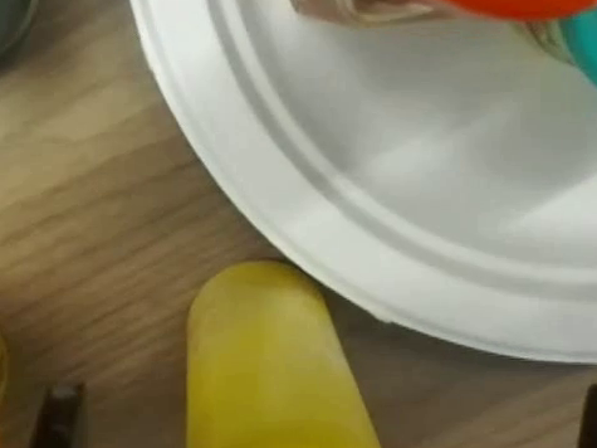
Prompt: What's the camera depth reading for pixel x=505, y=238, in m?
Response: 0.228

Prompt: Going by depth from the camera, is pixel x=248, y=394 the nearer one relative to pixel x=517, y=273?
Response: yes

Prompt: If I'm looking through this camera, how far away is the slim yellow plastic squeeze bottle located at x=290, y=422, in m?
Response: 0.151

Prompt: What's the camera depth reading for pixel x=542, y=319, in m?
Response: 0.221

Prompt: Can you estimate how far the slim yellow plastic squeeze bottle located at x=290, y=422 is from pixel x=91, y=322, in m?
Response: 0.095

